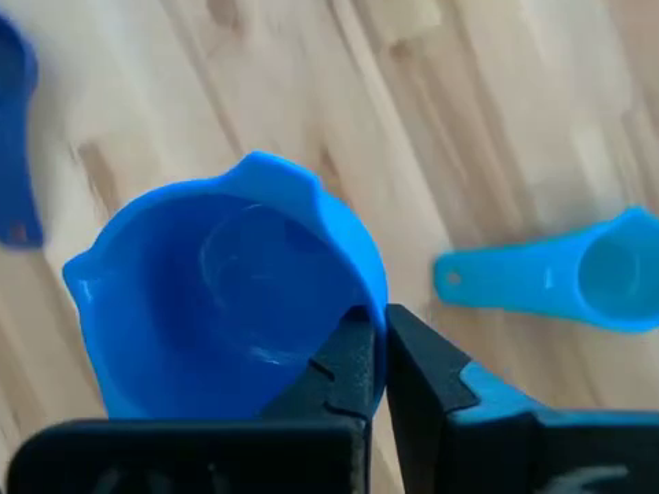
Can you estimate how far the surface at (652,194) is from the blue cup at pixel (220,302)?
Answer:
About 0.26 meters.
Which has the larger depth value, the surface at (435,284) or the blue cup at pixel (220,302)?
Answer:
The surface at (435,284), by depth.
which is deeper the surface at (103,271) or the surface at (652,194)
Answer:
Probably the surface at (652,194).
